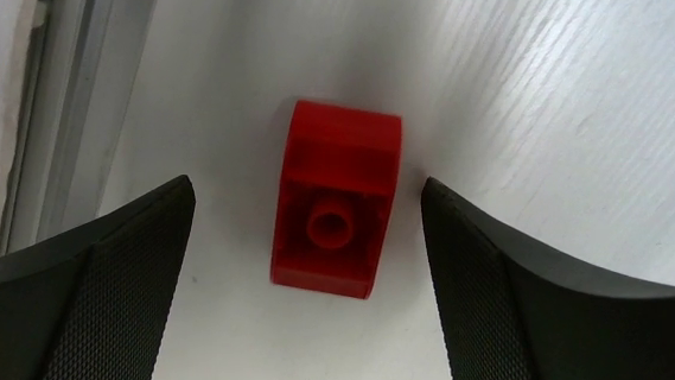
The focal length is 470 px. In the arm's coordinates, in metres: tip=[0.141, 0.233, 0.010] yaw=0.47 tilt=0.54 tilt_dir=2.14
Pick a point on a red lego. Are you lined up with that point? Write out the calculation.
Red lego: pixel (339, 176)
Where the gripper would land: (305, 188)
Error right in the image: about 0.011 m
Error up in the image: about 0.013 m
Image right, in the arm's axes = (cos(yaw), sin(yaw)) = (cos(0.47), sin(0.47)) = (0.892, 0.453)
Image up, in the arm's axes = (-sin(yaw), cos(yaw)) = (-0.453, 0.892)
Move = error right * image right + error up * image up = 0.011 * (0.892, 0.453) + 0.013 * (-0.453, 0.892) = (0.004, 0.017) m
Goal = tip + move = (0.141, 0.233) + (0.004, 0.017) = (0.145, 0.250) m
Length of the move = sqrt(0.004^2 + 0.017^2) = 0.017 m
Lined up (within 0.02 m)? 0.017 < 0.02, so yes
